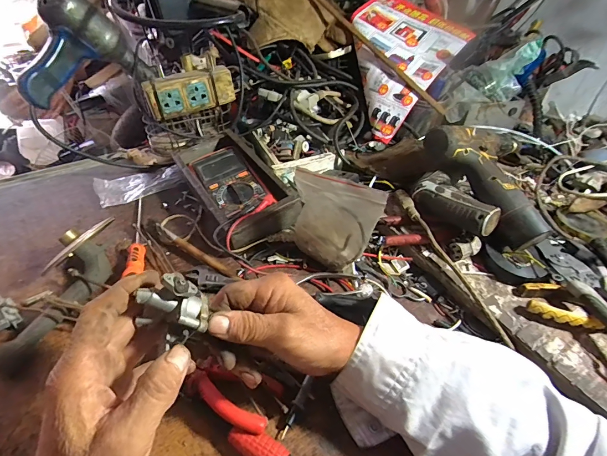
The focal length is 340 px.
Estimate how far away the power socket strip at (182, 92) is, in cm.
54.6
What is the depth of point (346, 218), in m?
0.39
